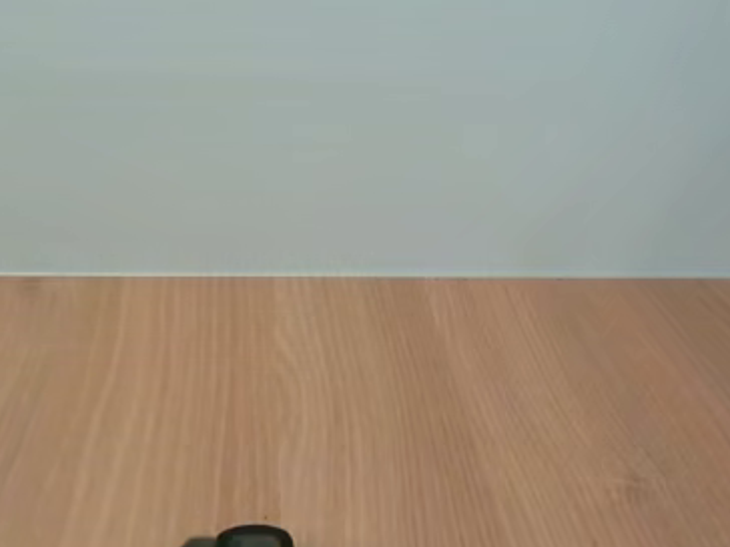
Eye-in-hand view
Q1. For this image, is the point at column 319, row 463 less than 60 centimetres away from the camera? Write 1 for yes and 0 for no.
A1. 1

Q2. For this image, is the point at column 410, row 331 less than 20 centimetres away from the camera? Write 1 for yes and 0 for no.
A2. 0

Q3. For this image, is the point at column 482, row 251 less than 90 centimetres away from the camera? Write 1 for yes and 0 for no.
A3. 1

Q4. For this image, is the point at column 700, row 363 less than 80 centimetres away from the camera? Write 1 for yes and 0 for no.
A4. 1

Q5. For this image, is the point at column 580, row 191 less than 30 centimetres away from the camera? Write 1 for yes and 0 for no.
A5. 0

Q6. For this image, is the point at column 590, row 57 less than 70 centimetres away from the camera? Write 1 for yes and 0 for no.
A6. 1

